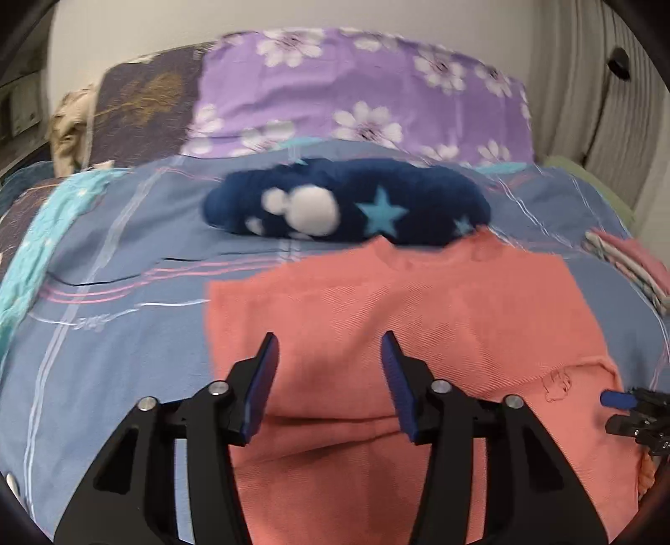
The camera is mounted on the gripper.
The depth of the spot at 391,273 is 23.1 cm.
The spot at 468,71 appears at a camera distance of 72.7 cm.
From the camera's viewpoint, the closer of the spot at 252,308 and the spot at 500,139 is the spot at 252,308.
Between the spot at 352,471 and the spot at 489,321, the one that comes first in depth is the spot at 352,471.
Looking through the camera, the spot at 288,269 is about 22.9 cm away.
